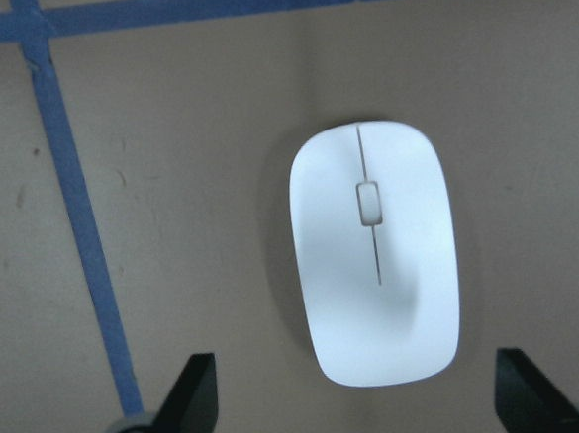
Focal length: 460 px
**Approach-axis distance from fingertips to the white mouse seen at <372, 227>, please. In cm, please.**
0.8

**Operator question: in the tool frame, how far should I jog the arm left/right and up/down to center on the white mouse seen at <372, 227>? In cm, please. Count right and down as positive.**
[0.7, -4.6]

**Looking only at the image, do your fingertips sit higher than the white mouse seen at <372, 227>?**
no

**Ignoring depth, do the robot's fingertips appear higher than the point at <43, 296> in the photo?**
no

